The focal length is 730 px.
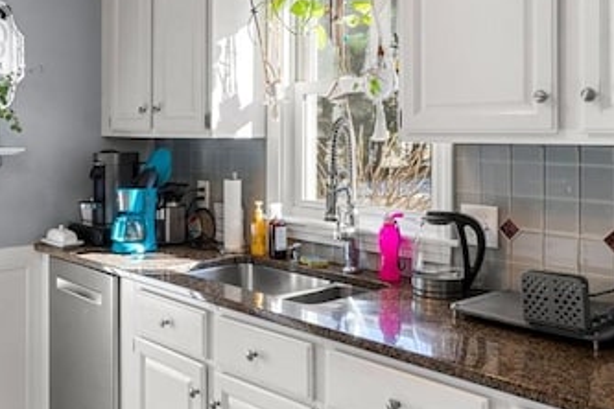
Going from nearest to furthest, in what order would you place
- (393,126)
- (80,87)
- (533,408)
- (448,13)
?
(533,408) → (448,13) → (393,126) → (80,87)

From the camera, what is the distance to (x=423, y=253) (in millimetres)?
2379

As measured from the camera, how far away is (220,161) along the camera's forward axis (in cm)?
320

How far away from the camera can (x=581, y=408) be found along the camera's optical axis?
1427mm

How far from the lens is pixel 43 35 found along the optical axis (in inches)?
121

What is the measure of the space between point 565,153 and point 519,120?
0.32 metres

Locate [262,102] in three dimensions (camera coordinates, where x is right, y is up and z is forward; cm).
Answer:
(-18, 42, 293)

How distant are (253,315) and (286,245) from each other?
76 cm

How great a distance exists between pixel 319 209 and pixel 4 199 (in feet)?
4.42

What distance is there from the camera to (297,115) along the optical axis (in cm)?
291

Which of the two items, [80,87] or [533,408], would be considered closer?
[533,408]

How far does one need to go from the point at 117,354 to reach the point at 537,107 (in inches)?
68.3

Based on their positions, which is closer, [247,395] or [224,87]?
[247,395]

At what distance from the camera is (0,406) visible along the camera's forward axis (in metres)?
3.07

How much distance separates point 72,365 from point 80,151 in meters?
0.95

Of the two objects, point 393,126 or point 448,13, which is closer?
point 448,13

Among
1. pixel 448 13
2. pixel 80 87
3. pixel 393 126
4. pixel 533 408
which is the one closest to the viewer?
pixel 533 408

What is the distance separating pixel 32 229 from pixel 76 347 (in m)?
0.58

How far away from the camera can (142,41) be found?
301 cm

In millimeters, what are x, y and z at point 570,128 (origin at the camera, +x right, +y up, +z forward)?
(622, 185, 1770)

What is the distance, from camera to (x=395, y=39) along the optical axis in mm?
2468

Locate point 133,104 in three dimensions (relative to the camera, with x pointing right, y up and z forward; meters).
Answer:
(-0.76, 0.44, 3.11)

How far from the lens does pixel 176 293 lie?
239 cm
